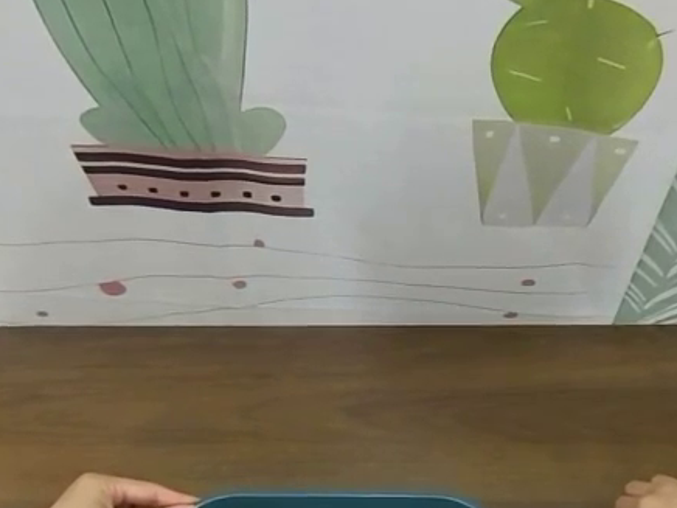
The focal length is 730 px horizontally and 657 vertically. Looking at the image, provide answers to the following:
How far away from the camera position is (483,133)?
56.4 centimetres

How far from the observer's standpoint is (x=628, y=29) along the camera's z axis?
477 mm

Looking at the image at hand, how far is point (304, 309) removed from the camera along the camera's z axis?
2.492 ft

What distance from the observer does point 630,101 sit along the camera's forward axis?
51.5cm

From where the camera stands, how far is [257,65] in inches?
21.67

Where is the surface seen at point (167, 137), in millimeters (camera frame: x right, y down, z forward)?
(-134, -103, 610)

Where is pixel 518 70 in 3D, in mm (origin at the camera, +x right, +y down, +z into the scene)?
(130, -147, 518)

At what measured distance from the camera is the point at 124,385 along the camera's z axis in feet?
2.432

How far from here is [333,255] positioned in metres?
0.688

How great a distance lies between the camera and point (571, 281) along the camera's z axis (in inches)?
26.92

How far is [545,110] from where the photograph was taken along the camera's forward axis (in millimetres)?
538

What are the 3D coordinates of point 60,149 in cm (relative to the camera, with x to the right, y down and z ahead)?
(-22.9, -9.7, 65.1)
